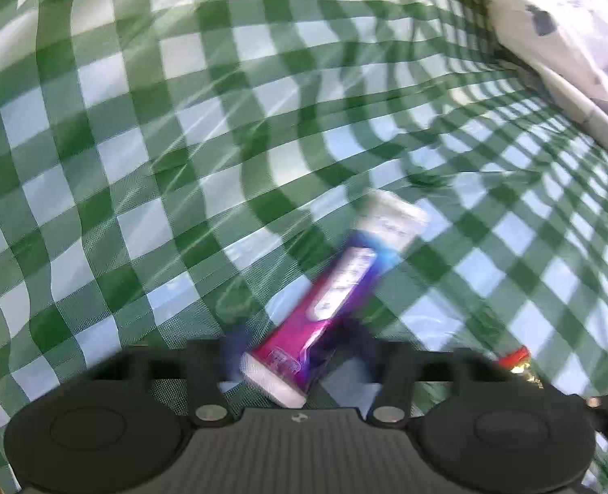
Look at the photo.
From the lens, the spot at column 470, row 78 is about 0.351 m away.
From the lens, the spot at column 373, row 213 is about 0.190 m away.
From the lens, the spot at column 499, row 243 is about 0.183 m away.
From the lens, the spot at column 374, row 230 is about 0.181 m away.
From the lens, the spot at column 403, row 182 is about 0.217 m away.
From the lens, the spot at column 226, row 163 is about 0.204 m away.
